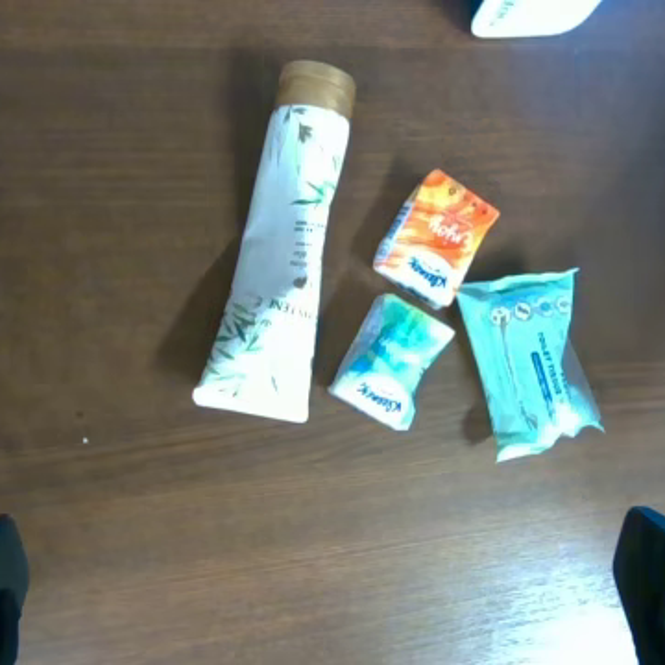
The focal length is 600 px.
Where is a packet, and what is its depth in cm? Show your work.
Location: (403, 338)
Opposite edges: (365, 413), (420, 311)
Size in the image = sqrt((420 - 365)^2 + (413 - 311)^2) = 116 px
Physical size ≈ 7.1 cm
Depth = focal length * physical size / size in the image = 600 * 7.1 / 116 = 36.7 cm
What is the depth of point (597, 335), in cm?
43.5
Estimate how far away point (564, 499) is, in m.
0.424
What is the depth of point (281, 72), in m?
0.394
